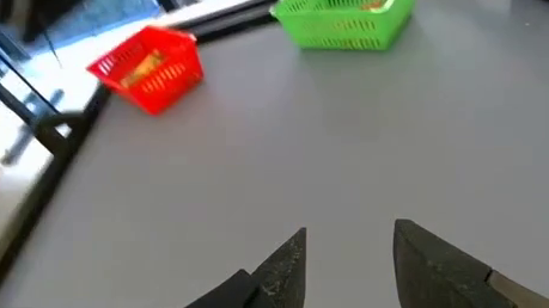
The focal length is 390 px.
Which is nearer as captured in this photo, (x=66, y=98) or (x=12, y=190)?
(x=12, y=190)

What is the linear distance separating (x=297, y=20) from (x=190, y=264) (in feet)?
0.999

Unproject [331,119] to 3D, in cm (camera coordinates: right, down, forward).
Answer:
(5.8, -3.4, 38.9)

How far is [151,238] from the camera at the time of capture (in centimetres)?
36.4

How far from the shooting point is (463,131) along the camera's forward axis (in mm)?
315

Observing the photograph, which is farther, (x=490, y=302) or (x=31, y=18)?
(x=31, y=18)

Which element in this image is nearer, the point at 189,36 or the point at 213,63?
the point at 189,36

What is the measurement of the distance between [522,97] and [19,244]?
1.686 ft

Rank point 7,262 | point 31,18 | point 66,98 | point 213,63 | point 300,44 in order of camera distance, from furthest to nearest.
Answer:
point 66,98 > point 213,63 > point 300,44 > point 7,262 > point 31,18

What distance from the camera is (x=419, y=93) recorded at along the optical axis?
0.369 meters

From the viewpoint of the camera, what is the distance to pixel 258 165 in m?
0.380

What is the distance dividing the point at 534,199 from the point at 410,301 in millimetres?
223

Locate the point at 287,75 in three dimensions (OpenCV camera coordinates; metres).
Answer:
(0.017, -0.095, 0.475)

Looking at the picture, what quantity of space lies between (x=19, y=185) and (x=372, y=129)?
2463mm

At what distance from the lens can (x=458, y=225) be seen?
259mm

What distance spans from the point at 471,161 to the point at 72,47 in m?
3.870

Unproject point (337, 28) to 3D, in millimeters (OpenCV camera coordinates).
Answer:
(74, -145, 446)

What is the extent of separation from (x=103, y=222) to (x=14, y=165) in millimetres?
2501

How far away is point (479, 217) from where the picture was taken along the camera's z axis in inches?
10.13

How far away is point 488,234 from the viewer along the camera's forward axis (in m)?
0.246

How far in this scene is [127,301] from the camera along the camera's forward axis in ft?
1.053

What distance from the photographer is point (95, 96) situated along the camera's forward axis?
1.966 feet

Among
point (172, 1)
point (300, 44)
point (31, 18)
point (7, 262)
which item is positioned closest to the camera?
point (31, 18)
